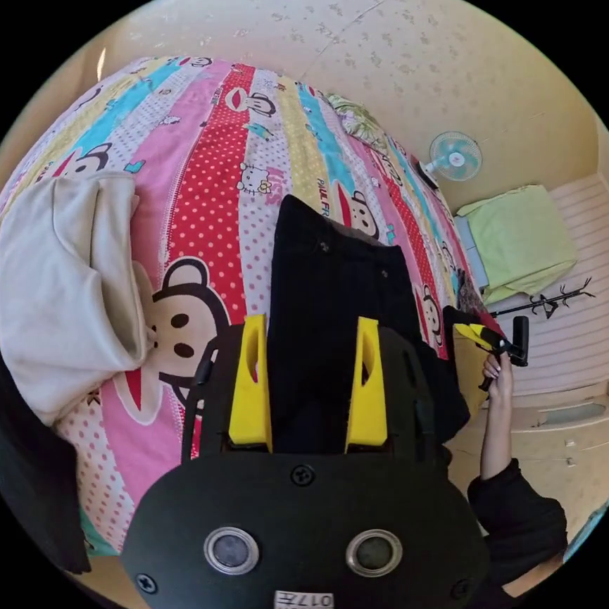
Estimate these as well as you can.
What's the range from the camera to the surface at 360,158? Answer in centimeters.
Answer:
It's roughly 59.2 centimeters from the lens.
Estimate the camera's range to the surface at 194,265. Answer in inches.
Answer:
The camera is 9.4 inches from the surface at 194,265.
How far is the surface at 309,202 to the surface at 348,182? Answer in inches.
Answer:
Just about 7.8 inches.
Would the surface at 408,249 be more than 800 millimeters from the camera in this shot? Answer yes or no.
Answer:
No.
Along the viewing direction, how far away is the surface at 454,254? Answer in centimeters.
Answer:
82.1 centimeters or so.
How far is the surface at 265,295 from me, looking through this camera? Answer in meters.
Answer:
Roughly 0.280 meters.
